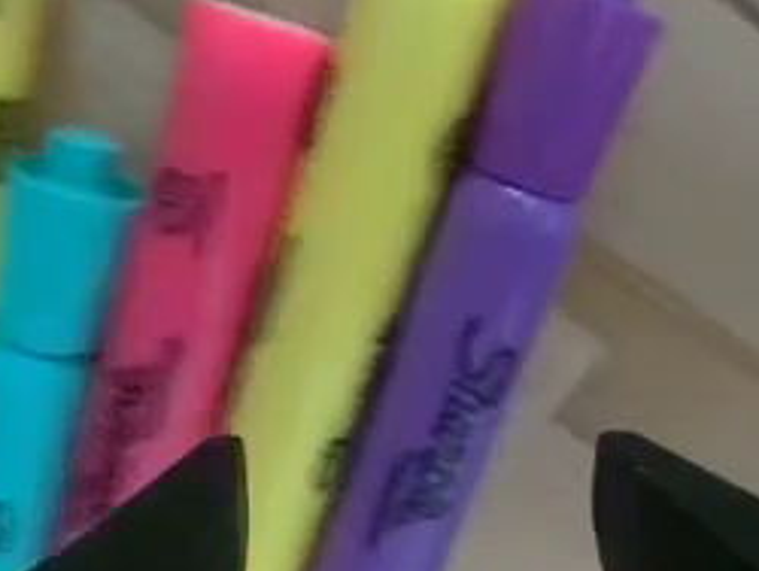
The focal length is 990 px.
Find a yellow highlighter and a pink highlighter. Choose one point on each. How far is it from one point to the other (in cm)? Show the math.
Yellow highlighter: pixel (368, 235), depth ≈ 12.2 cm
Pink highlighter: pixel (189, 235), depth ≈ 12.5 cm
Gap in the image plane ≈ 2.3 cm
Depth gap = 12.5 - 12.2 = 0.3 cm
Total distance = √(gap in the image plane² + depth gap²) = √(2.3² + 0.3²) = 2.3 cm
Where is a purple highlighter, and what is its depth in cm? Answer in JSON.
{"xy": [441, 356], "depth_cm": 12.5}
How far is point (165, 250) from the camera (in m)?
0.126
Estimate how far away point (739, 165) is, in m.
0.129
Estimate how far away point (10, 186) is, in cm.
12.8
